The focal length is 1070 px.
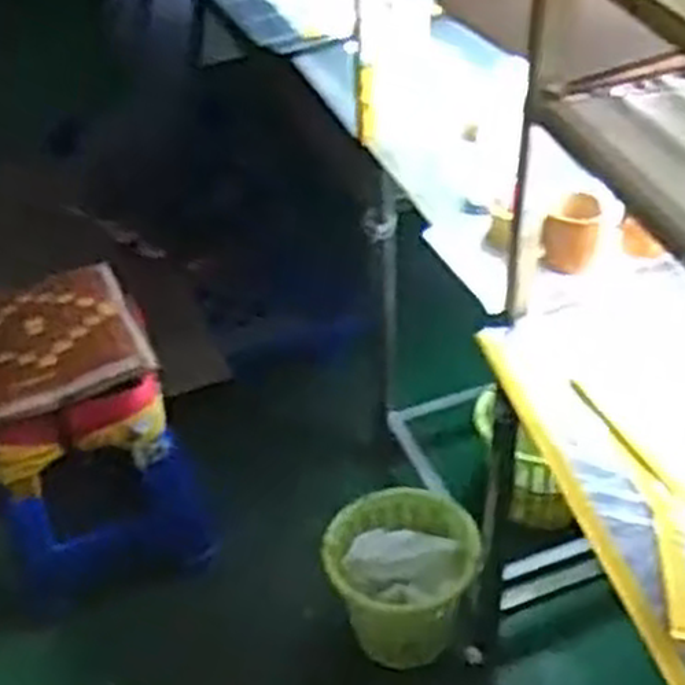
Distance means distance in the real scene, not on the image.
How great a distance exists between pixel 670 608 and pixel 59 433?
1.120 metres

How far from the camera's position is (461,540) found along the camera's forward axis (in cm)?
187.7

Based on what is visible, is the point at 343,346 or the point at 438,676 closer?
the point at 438,676

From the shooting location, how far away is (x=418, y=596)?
6.024 feet

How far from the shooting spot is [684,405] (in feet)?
4.665

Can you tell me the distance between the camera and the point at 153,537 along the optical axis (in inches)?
81.13

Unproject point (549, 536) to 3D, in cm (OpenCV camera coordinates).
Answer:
(38.9, 36.3, 198.2)

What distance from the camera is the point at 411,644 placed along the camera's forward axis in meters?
1.868

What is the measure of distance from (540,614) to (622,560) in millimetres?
844

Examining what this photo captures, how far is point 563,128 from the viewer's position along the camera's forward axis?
3.915 feet

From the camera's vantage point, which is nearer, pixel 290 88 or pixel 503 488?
pixel 503 488

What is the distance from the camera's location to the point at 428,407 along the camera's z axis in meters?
2.240

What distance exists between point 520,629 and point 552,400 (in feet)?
2.433

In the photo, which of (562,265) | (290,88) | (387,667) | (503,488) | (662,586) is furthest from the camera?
(290,88)

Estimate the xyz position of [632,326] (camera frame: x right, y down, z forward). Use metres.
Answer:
(0.406, -0.023, 1.491)

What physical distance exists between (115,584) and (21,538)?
0.226 metres

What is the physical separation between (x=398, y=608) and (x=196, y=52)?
1.330m

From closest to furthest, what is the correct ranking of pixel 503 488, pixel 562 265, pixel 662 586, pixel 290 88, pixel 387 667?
pixel 662 586 → pixel 562 265 → pixel 503 488 → pixel 387 667 → pixel 290 88

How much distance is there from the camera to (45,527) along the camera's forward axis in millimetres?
1909

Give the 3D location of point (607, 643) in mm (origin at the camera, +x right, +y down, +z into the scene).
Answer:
(481, 546, 1902)

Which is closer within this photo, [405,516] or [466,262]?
[466,262]

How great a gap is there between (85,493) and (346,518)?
0.466 m

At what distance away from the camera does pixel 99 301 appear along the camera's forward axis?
1.923 meters
